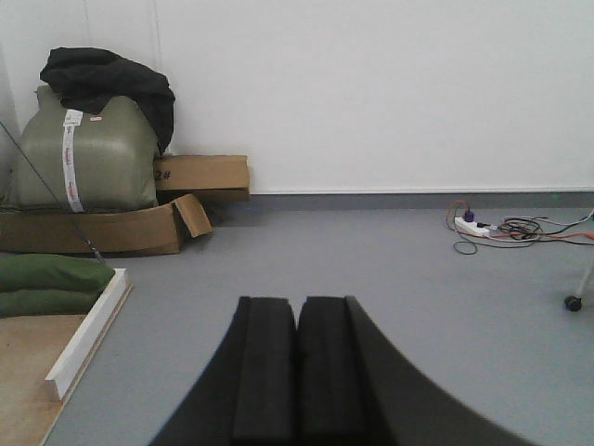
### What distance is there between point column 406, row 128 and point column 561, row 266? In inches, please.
Looks like 40.3 inches.

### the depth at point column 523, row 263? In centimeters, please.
It's 209.1 centimeters away.

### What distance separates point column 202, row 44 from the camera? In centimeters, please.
The camera is 236.5 centimeters from point column 202, row 44.

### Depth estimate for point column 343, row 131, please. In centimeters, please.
Roughly 254.6 centimeters from the viewpoint.

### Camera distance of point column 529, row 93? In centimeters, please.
I'd estimate 249.5 centimeters.

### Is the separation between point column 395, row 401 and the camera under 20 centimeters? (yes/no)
Yes.

